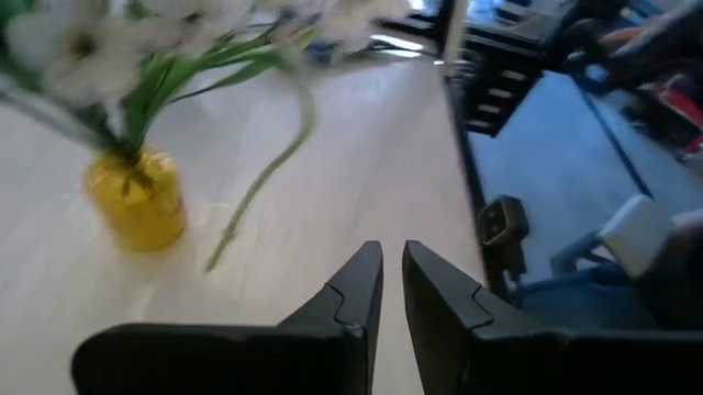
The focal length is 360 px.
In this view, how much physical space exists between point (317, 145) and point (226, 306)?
8.79 inches

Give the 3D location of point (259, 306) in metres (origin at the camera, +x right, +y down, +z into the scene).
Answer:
(-0.083, 0.093, 0.312)

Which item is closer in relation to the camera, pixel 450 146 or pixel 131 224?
pixel 131 224

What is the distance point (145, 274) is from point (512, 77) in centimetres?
74.9

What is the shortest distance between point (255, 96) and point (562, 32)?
618 mm

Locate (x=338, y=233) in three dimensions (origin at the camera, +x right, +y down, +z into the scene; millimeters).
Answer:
(-17, 34, 377)

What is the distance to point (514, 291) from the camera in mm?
381

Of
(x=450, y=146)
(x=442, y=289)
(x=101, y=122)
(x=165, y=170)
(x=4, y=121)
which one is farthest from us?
(x=450, y=146)

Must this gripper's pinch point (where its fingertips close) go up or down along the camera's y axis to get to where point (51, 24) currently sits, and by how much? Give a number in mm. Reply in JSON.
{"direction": "up", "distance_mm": 90}

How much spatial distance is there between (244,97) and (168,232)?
0.776 ft

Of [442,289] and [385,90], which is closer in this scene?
[442,289]

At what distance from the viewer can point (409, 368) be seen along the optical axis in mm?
311

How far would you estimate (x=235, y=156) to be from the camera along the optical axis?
404 millimetres

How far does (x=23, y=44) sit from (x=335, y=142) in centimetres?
33.3

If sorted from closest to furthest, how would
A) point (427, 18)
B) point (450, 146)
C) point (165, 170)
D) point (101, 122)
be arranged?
point (101, 122)
point (165, 170)
point (450, 146)
point (427, 18)

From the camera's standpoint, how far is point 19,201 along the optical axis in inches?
12.29

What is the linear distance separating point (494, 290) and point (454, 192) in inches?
5.20

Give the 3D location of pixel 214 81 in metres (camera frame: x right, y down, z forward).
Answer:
(-0.186, -0.159, 0.471)

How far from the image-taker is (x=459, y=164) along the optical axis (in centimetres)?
49.2

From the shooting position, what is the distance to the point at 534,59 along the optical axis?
2.350ft

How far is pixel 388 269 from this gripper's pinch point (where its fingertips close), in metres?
0.262

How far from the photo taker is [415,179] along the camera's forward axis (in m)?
0.453

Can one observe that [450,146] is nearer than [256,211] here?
No

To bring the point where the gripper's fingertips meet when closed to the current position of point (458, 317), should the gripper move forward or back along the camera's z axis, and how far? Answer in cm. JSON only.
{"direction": "back", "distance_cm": 4.6}

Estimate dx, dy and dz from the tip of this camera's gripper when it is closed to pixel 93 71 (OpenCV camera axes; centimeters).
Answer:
(-12.3, -7.5, 4.3)

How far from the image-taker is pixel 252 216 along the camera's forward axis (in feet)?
1.188

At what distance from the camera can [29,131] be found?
35.6cm
